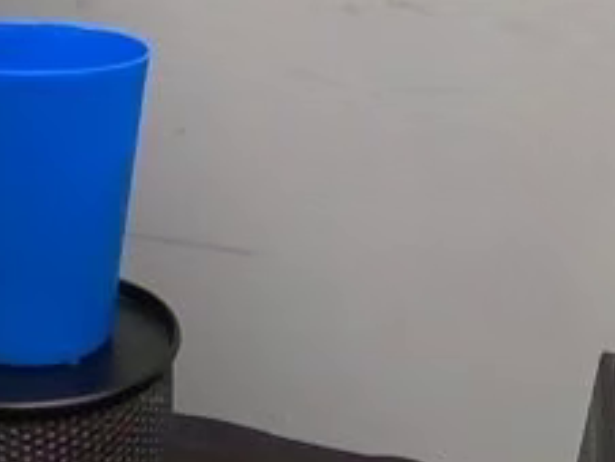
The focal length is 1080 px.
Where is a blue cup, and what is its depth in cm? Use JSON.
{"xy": [25, 112], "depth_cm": 24.5}
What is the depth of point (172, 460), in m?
0.412
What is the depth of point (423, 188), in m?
0.705
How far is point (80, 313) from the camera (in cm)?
27.9
